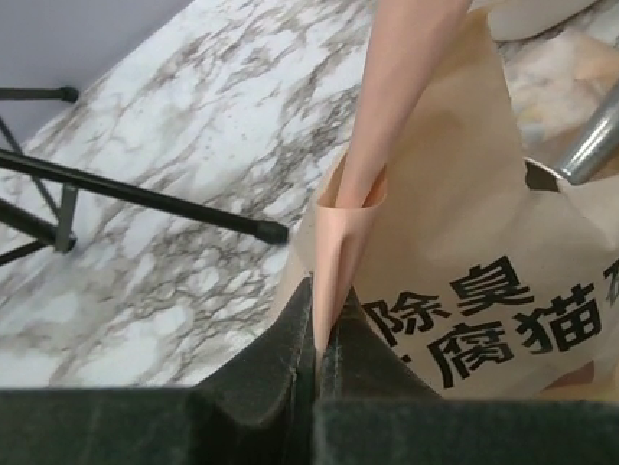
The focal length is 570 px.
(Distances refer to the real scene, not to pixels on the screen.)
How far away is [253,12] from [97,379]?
40.5cm

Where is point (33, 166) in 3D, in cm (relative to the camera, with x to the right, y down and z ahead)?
(-18.8, -4.5, 40.0)

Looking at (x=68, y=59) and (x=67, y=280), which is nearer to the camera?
(x=67, y=280)

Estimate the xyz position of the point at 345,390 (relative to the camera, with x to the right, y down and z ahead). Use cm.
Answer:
(0.5, 2.2, 7.8)

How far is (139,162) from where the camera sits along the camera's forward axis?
583mm

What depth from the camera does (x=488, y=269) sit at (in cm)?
16.0

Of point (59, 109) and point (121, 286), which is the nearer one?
point (121, 286)

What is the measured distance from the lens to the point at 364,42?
20.74 inches

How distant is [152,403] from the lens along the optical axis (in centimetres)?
3.5

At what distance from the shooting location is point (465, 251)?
0.512ft

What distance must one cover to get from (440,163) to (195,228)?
1.278ft

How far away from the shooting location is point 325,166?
18.79 inches

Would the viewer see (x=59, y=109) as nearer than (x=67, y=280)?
No

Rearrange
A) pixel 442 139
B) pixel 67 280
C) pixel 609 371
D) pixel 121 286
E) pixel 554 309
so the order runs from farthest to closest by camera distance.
pixel 67 280
pixel 121 286
pixel 609 371
pixel 554 309
pixel 442 139

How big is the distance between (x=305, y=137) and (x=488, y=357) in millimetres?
351

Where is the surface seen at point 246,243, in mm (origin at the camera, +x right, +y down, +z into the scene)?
(-52, 9, 476)

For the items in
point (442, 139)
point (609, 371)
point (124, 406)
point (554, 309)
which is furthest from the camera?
point (609, 371)

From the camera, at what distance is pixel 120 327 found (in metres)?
0.493

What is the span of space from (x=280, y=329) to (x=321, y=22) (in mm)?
513

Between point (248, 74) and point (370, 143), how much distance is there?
504 mm

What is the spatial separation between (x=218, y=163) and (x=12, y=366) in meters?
0.258

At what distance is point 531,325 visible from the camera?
0.175 metres

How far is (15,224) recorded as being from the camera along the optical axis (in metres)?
0.502
